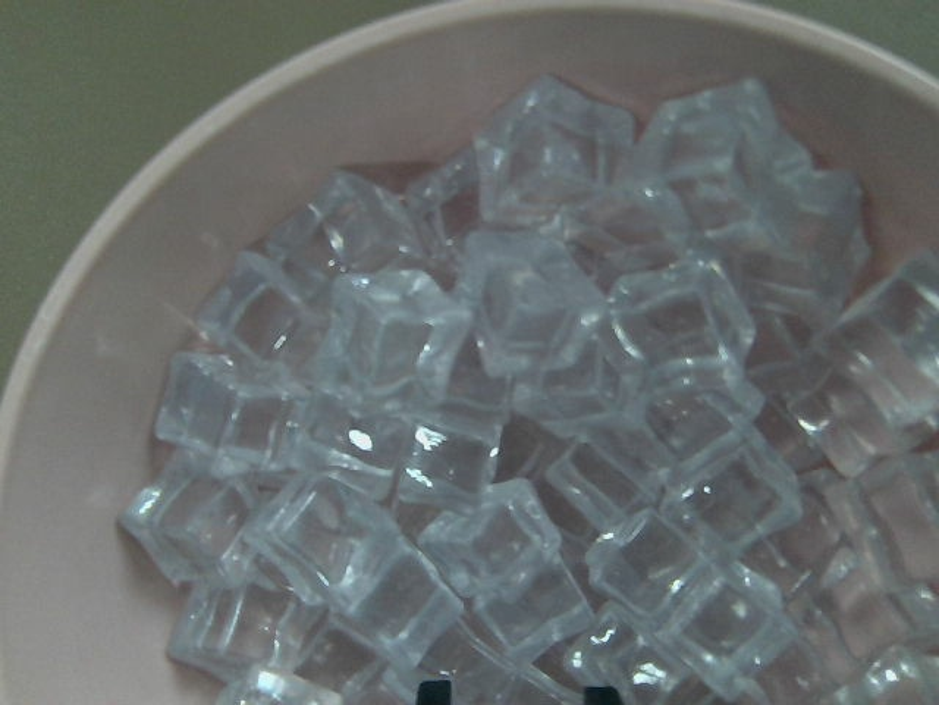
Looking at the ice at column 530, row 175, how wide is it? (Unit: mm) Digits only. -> 35
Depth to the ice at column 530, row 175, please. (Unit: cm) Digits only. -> 15.0
